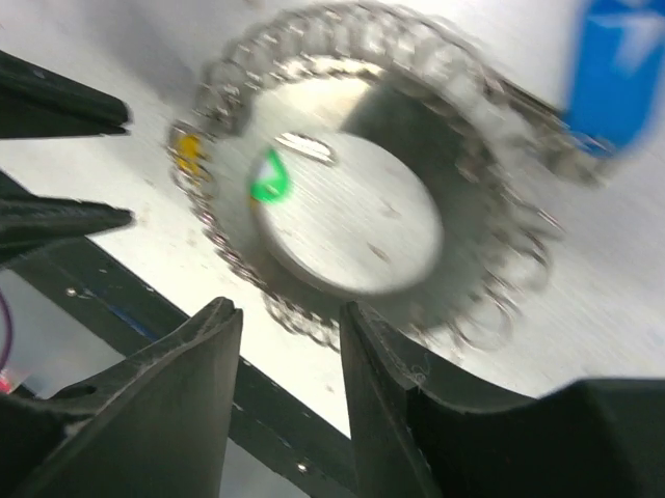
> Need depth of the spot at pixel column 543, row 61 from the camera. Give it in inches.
5.3 inches
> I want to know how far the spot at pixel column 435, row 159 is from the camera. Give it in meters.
0.167 meters
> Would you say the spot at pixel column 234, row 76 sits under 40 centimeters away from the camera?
yes
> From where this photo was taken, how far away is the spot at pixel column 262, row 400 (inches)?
13.4 inches
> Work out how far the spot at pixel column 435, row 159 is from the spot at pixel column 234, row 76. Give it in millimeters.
86 millimeters
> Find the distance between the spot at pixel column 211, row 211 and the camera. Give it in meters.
0.233 meters
